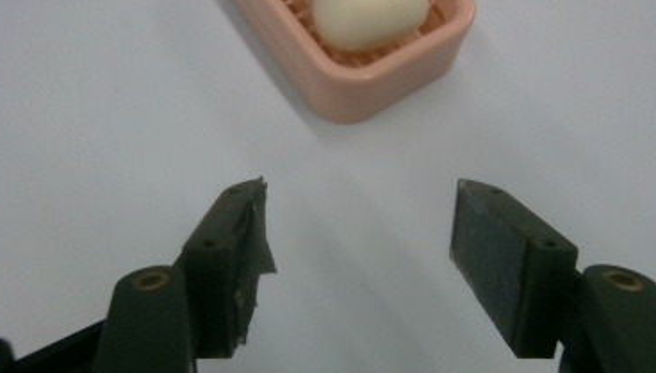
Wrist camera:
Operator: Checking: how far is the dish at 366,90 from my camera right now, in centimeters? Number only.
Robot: 16.2
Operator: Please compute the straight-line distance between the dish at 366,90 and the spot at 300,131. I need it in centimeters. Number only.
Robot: 3.9
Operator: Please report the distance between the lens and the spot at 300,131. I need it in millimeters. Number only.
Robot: 184
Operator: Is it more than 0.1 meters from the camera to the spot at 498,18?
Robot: Yes.
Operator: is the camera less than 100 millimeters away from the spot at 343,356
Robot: No.
